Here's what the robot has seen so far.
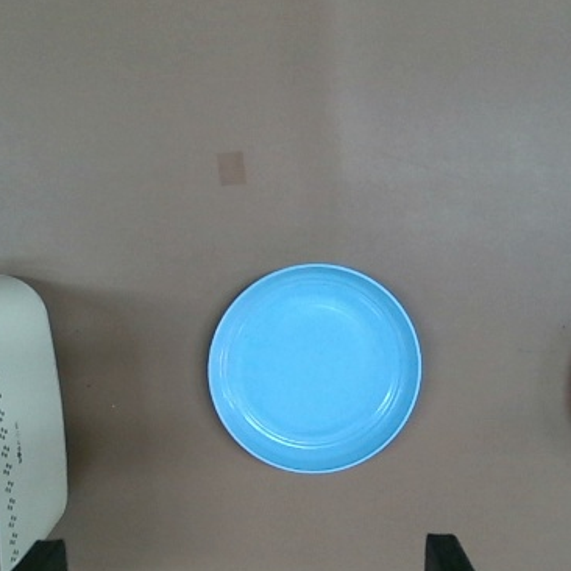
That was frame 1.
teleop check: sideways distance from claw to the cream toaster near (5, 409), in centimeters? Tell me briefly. For the cream toaster near (5, 409): 19.4cm left.
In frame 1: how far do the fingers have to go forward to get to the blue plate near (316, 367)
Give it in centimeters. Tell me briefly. 41.5cm forward.
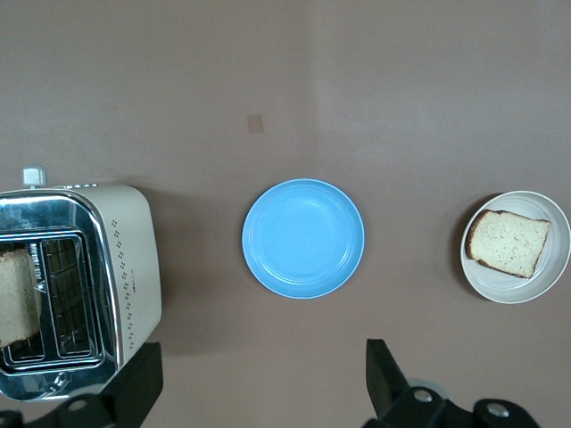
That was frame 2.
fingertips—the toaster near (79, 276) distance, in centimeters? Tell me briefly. The toaster near (79, 276) is 32.5cm away.
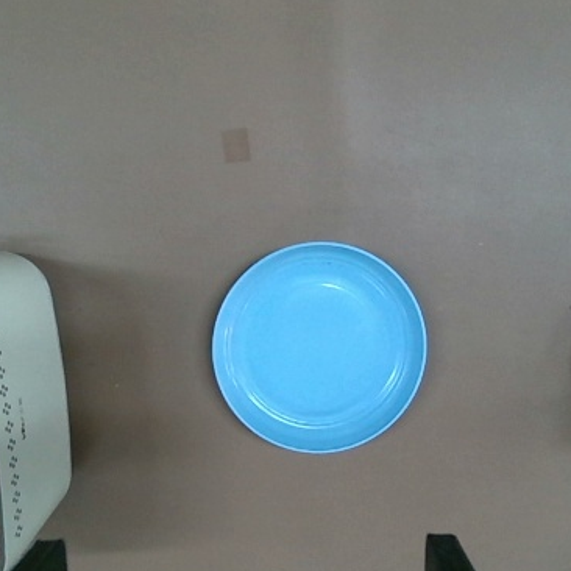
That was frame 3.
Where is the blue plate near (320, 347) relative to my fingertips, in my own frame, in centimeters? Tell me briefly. You'd move 3.9cm right, 0.2cm up and 41.4cm forward.
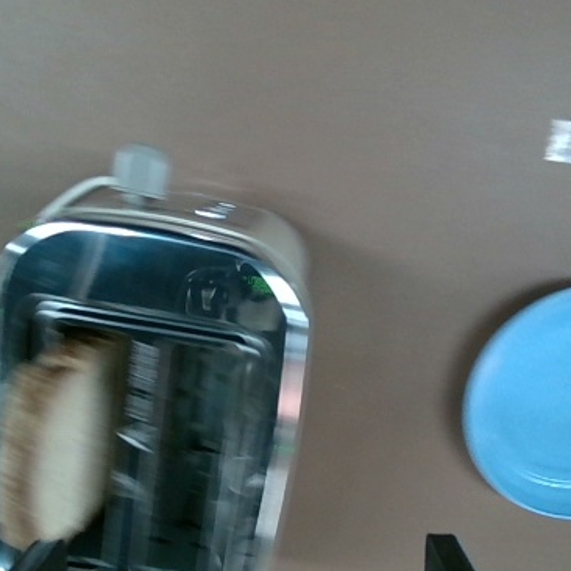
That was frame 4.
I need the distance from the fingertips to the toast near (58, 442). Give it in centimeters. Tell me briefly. I estimate 14.9cm.
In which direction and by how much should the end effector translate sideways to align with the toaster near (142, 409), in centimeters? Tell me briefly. Estimate: 6.3cm left.
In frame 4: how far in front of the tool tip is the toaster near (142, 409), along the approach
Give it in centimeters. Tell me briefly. 13.9cm from the fingertips.
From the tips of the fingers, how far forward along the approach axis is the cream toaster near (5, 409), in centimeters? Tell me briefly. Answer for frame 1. Something like 26.7cm.
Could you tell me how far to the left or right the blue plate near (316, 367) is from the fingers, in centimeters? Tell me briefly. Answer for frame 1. About 3.5cm right, I think.
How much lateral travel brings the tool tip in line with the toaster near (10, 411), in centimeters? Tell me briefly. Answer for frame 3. Estimate: 18.9cm left.
